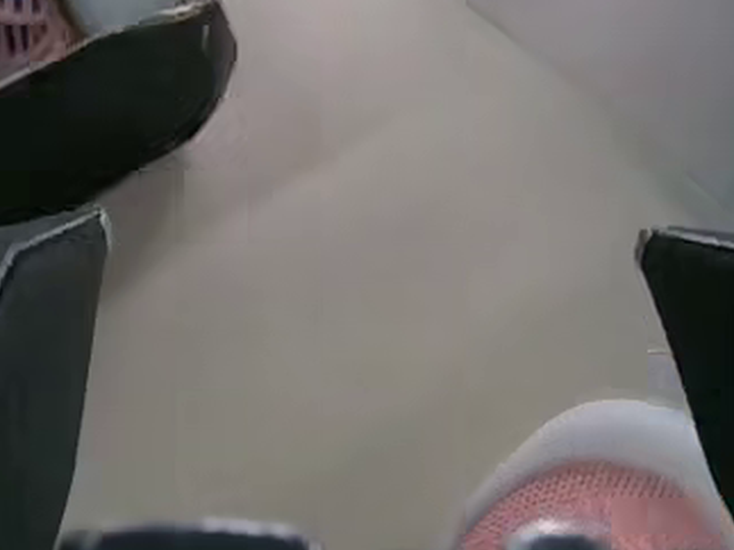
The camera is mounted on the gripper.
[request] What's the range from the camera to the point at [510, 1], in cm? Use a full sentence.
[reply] The point at [510, 1] appears at a camera distance of 28.2 centimeters.
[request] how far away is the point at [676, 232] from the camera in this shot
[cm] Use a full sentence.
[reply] Relative to the camera, the point at [676, 232] sits at a depth of 9.6 centimeters.
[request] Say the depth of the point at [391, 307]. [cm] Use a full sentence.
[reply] The distance between the lens and the point at [391, 307] is 22.9 centimeters.
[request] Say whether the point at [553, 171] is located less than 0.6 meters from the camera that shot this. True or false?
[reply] true
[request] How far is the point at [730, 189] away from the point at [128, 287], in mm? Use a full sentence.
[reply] A straight line from the point at [730, 189] to the point at [128, 287] would be 164 millimeters long.
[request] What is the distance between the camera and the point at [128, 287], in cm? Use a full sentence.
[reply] The z-distance from the camera to the point at [128, 287] is 22.6 centimeters.
